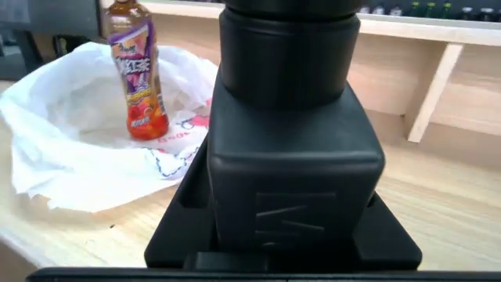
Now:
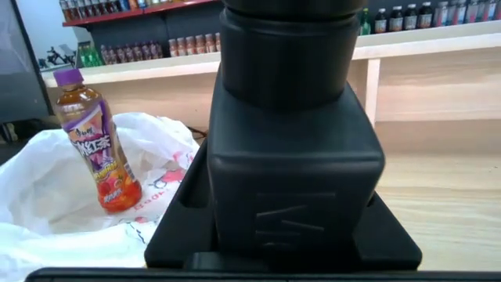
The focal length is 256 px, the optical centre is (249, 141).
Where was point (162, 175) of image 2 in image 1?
[191, 117]
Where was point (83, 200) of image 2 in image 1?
[113, 122]
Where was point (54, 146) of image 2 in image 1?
[96, 60]
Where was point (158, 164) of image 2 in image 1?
[190, 106]
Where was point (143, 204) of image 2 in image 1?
[167, 139]
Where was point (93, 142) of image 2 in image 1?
[133, 62]
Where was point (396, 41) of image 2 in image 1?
[490, 27]
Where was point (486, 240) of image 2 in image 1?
out of view
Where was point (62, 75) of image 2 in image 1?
out of view
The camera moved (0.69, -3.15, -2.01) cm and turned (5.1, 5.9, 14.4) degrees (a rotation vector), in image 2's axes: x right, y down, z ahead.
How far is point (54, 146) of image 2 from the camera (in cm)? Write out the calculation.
Same point in image 1: (96, 60)
Lens distortion: small
Corrected for the turn = (96, 60) rotated by (-5.1, -5.9, -14.4) degrees = (47, 125)
Disparity in y = 125 − 146 = -21 px
Pixels from centre = 125 − 141 = -16 px
Depth = (focal length × move down − pixels from centre × move ahead) ÷ disparity = (256 × (-3.15) − (-16) × (-2.01)) ÷ (-21) = (-806.4 − 32.16) ÷ (-21) = -838.56 ÷ (-21) = 39.9 cm
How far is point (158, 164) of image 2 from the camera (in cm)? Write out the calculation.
Same point in image 1: (190, 106)
Lens distortion: small
Corrected for the turn = (190, 106) rotated by (-5.1, -5.9, -14.4) degrees = (158, 148)
Disparity in y = 148 − 164 = -16 px
Pixels from centre = 148 − 141 = 7 px
Depth = (focal length × move down − pixels from centre × move ahead) ÷ disparity = (256 × (-3.15) − 7 × (-2.01)) ÷ (-16) = (-806.4 − (-14.07)) ÷ (-16) = -792.33 ÷ (-16) = 49.5 cm
